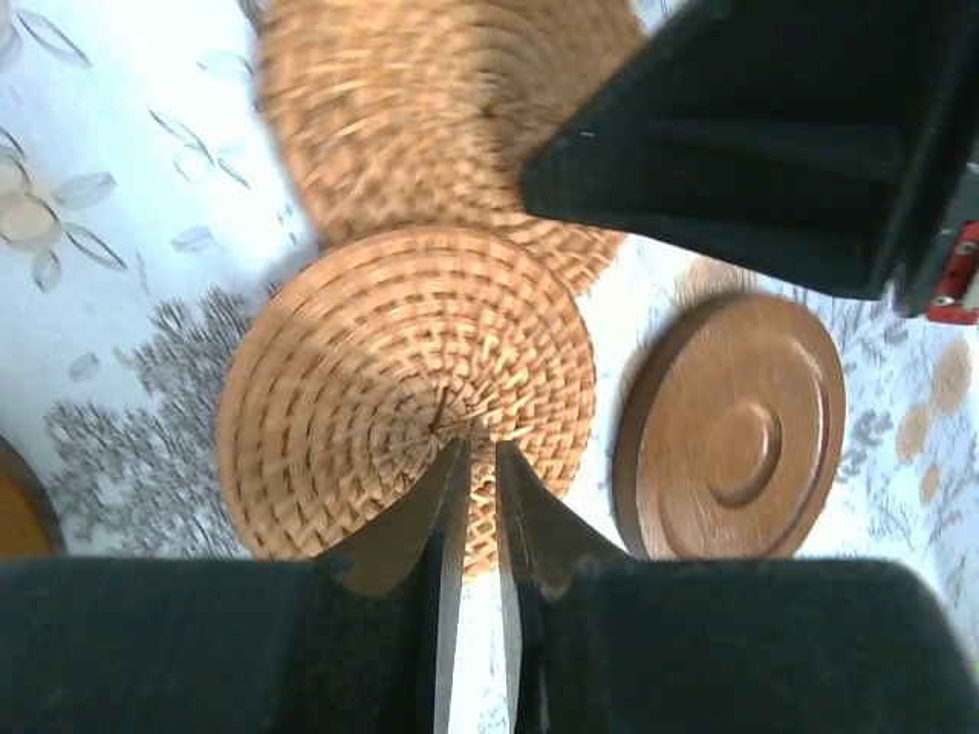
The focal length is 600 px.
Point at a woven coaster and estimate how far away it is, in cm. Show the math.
Location: (422, 337)
Edge pixels: (227, 379), (591, 417)
Size in the image = sqrt((591 - 227)^2 + (417 - 379)^2) = 366 px
Real size ≈ 9.3 cm
Distance from the camera = focal length * real size / size in the image = 600 * 9.3 / 366 = 15.2 cm
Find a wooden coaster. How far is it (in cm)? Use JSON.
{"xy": [728, 444], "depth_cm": 20.8}
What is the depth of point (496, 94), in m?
0.144
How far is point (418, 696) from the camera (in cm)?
6.8
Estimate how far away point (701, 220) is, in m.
0.127
